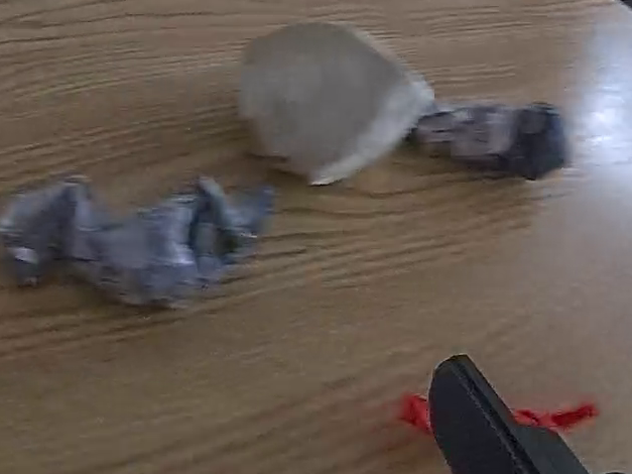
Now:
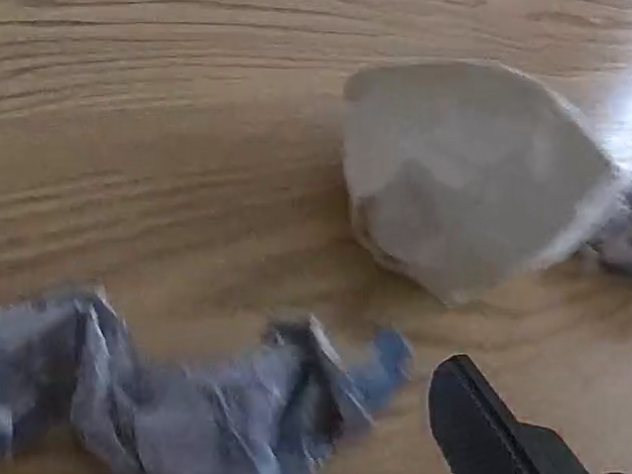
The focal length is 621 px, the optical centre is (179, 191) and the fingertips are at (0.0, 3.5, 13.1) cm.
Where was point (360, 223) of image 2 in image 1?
[254, 138]
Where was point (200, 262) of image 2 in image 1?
[149, 173]
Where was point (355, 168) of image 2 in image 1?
[245, 102]
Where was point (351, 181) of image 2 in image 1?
[242, 110]
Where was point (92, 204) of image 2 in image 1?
[77, 146]
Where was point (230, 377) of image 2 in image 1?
[155, 207]
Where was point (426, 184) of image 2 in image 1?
[284, 103]
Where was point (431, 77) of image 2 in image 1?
[285, 36]
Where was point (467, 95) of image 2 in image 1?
[306, 43]
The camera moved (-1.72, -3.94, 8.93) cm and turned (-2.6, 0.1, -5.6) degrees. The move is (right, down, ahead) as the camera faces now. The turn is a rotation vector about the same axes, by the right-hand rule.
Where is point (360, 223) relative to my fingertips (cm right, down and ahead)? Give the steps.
In image 1: (254, 138)
Lens distortion: small
Without the rotation = (254, 138) rotated by (2.6, -0.1, 5.6) degrees = (259, 117)
Disparity in y = 117 - 223 = -106 px
Pixels from centre = 117 - 191 = -74 px
Depth = (focal length * move down - pixels from centre * move ahead) / disparity = (621 * (-3.94) - (-74) * 8.93) / (-106) = (-2446.74 - (-660.82)) / (-106) = -1785.92 / (-106) = 16.8 cm
Right of the camera: about 5.1 cm
Down from the camera: about 0.9 cm
From the fingertips = (right, down, depth) - fingertips = (5.1, 0.9, 16.8) - (0.0, 3.5, 13.1) = (5.1, -2.6, 3.7) cm
Would the fingertips close on that exact spot? no
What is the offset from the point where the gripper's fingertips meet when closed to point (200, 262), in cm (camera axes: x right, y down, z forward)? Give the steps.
In image 1: (149, 173)
Lens distortion: small
Without the rotation = (149, 173) rotated by (2.6, -0.1, 5.6) degrees = (151, 142)
Disparity in y = 142 - 262 = -120 px
Pixels from centre = 142 - 191 = -49 px
Depth = (focal length * move down - pixels from centre * move ahead) / disparity = (621 * (-3.94) - (-49) * 8.93) / (-120) = (-2446.74 - (-437.57)) / (-120) = -2009.17 / (-120) = 16.7 cm
Right of the camera = (x - centre x) * depth / focal length = (200 - 179) * 16.7 / 621 = 0.6 cm
Down from the camera = (y - centre y) * depth / focal length = (262 - 191) * 16.7 / 621 = 1.9 cm
From the fingertips = (right, down, depth) - fingertips = (0.6, 1.9, 16.7) - (0.0, 3.5, 13.1) = (0.6, -1.6, 3.6) cm
Would the fingertips close on that exact spot? no
